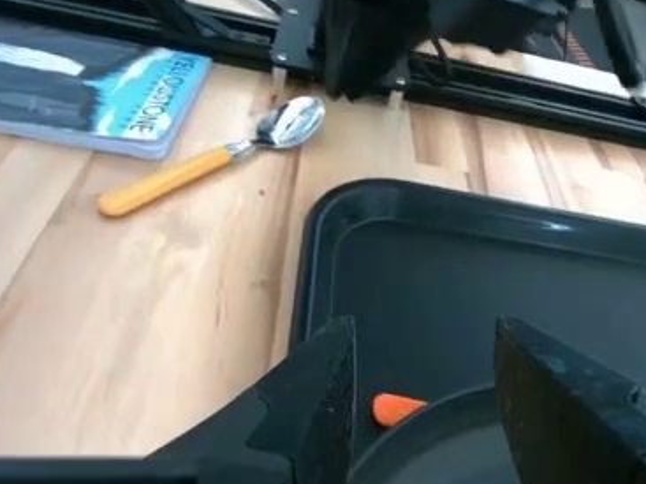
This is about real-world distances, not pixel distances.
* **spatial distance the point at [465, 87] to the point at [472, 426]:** 37 centimeters
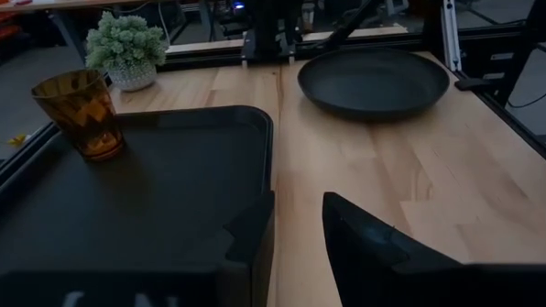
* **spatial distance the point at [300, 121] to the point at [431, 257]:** 43 centimeters
